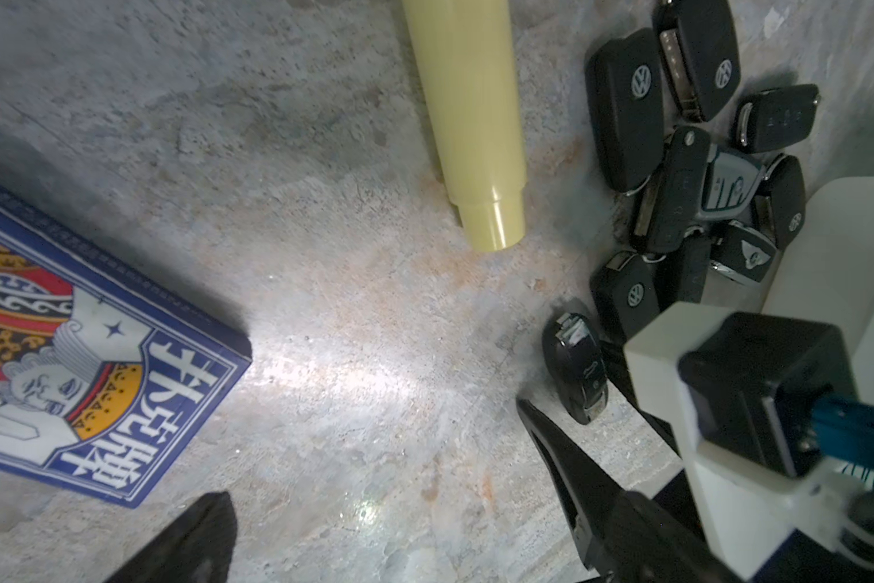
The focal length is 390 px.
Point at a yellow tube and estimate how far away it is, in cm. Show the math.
Pixel: (466, 89)
Edge pixels: (424, 97), (517, 87)
Size in the image = √((517 - 424)² + (97 - 87)²) = 94 px
True size ≈ 3.1 cm
Distance from the camera = focal length · true size / size in the image = 390 · 3.1 / 94 = 12.9 cm
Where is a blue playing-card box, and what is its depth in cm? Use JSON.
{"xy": [24, 346], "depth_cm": 9.8}
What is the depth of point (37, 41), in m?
0.10
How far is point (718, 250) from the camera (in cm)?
25.2
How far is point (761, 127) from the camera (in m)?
0.23
